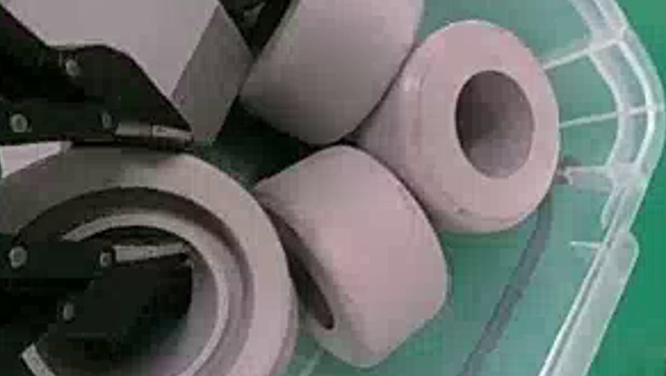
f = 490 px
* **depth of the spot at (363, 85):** 8.1 in.
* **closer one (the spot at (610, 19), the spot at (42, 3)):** The spot at (42, 3).
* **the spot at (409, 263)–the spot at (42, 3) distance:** 6.0 in.
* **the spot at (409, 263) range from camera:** 7.8 in.
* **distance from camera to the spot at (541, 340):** 7.5 in.
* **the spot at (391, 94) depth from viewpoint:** 8.2 in.
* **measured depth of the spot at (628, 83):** 8.5 in.
